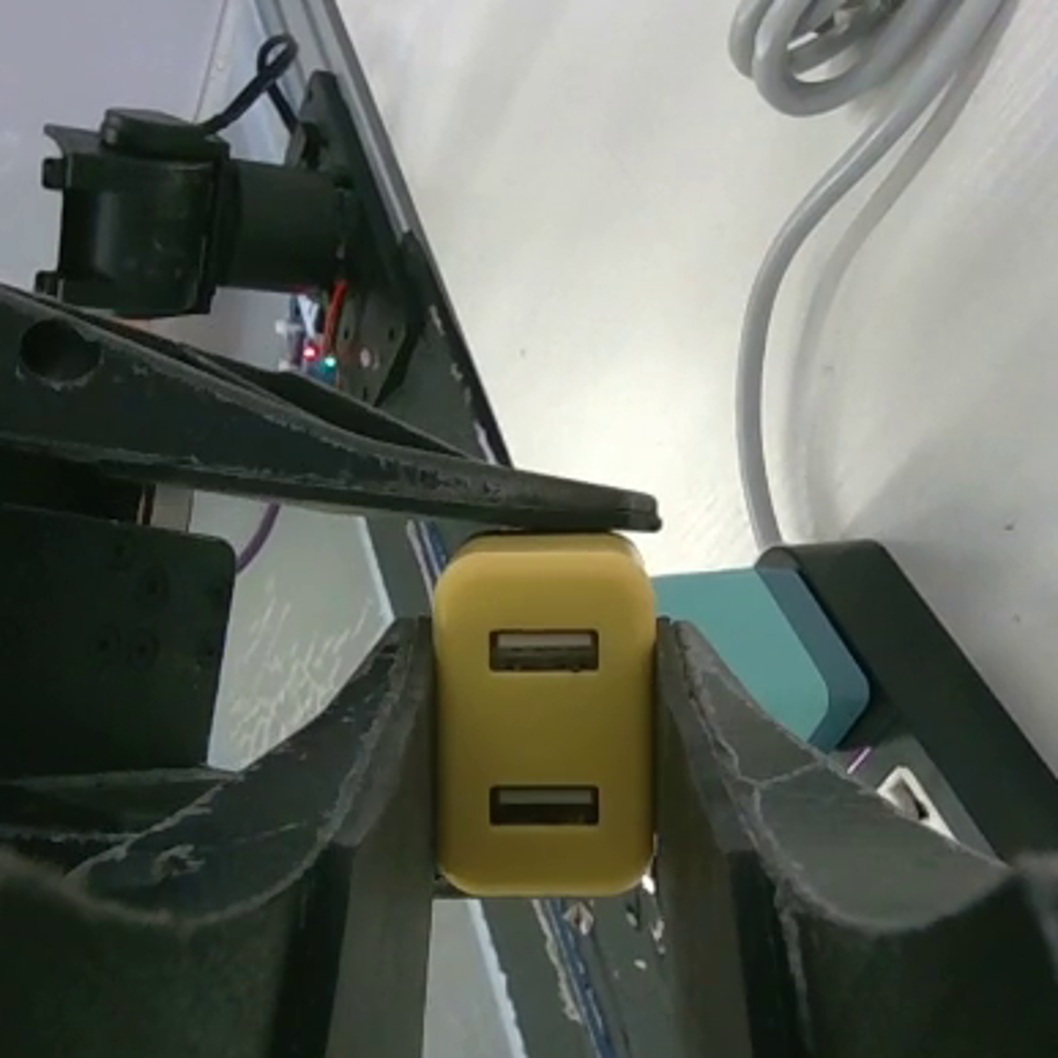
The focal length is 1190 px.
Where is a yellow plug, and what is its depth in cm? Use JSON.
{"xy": [545, 597], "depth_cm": 13.3}
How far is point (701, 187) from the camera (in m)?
0.363
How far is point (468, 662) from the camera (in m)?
0.134
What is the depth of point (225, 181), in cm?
54.1
